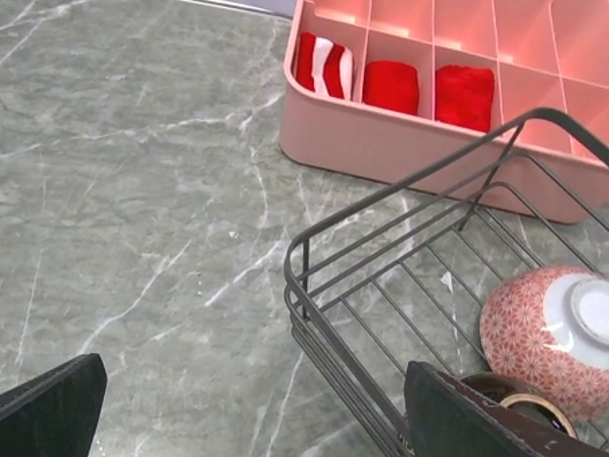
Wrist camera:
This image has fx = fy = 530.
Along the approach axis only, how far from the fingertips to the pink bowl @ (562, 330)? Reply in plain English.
That'd be 4.9 in.
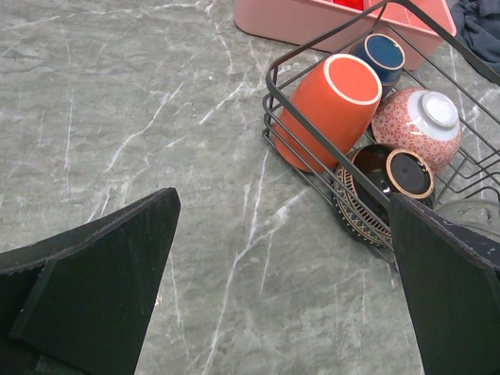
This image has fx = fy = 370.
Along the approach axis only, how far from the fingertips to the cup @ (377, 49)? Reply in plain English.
That'd be 10.2 in.
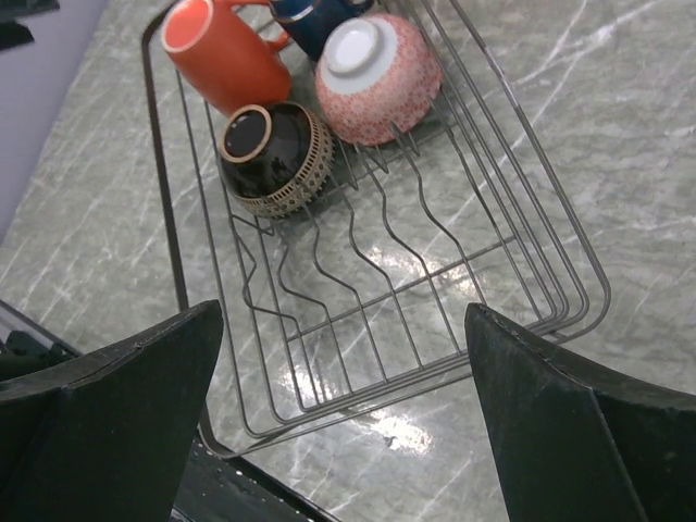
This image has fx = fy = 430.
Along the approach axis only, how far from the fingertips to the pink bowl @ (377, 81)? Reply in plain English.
That'd be 9.4 in.
